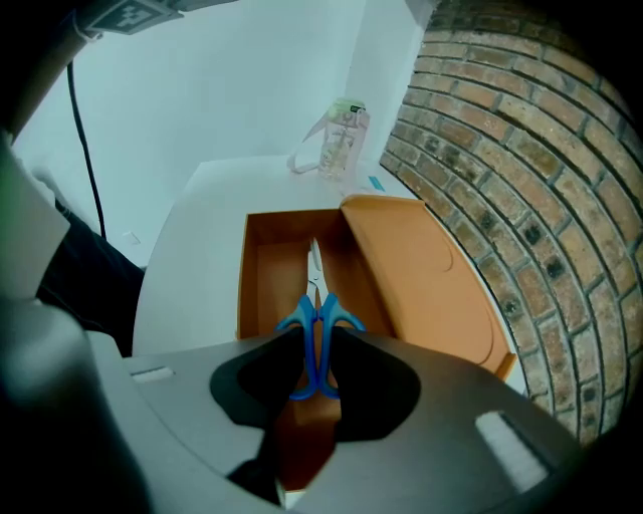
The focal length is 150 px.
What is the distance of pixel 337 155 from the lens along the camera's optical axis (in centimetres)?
30.3

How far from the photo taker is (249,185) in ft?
0.96

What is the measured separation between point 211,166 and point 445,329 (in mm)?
563

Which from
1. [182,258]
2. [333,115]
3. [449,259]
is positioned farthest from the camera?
[333,115]

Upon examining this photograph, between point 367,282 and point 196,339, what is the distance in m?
0.21

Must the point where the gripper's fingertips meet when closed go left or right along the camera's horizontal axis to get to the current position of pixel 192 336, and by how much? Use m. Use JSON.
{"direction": "left", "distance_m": 0.131}

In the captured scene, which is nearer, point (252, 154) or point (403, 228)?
point (403, 228)

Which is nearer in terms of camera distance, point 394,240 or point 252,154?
point 394,240

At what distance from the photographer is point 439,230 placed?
175 mm

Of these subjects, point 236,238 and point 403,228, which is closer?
point 403,228

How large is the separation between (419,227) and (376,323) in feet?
0.43

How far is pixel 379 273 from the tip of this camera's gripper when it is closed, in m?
0.07

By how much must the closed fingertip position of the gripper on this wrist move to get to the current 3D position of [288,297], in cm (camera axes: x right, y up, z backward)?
(-2.9, 0.2, -6.0)

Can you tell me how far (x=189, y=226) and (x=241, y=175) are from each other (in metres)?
0.18

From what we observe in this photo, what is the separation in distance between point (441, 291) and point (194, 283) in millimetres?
278

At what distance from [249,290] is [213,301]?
6.2cm

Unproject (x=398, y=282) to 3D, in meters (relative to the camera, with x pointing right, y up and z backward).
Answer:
(0.069, -0.026, -0.123)

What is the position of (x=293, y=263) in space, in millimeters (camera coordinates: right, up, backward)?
(-34, -14, -192)

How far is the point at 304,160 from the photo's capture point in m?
0.40

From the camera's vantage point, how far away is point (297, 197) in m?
0.29

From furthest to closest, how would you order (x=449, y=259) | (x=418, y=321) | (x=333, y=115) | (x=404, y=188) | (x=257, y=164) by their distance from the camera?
(x=404, y=188)
(x=257, y=164)
(x=333, y=115)
(x=449, y=259)
(x=418, y=321)

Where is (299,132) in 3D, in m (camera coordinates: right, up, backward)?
(-0.060, 0.359, -0.376)

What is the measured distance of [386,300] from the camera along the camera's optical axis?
11.3 cm

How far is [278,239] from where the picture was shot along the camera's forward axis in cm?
19.9

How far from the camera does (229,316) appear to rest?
0.471 ft

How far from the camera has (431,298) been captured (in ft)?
0.39

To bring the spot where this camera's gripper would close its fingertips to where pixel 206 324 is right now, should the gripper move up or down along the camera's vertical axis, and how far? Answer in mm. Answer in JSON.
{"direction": "down", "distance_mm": 26}
